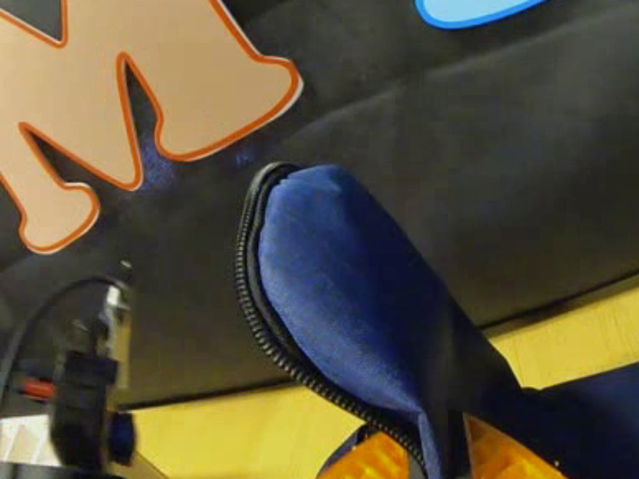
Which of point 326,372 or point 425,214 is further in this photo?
point 425,214

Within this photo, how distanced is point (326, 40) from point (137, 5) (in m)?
0.174

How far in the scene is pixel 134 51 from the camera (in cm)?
42.0

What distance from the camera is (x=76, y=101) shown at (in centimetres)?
45.1

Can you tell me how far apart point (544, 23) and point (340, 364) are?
0.363 meters

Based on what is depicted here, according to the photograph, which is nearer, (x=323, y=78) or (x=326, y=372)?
(x=326, y=372)

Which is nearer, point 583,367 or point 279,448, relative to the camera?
point 583,367

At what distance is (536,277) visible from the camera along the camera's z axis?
0.496 metres

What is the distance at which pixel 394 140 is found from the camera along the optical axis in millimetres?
434

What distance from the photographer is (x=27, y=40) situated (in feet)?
1.392

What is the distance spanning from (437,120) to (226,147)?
0.186 m

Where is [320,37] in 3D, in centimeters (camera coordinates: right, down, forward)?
(-0.6, -18.2, 39.5)

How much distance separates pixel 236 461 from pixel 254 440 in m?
0.040

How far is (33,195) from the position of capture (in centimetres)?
52.0

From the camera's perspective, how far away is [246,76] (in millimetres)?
420

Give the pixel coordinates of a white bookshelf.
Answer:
(18, 438)

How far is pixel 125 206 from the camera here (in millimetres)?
513

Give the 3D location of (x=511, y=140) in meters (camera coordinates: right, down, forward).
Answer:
(0.160, -0.094, 0.414)
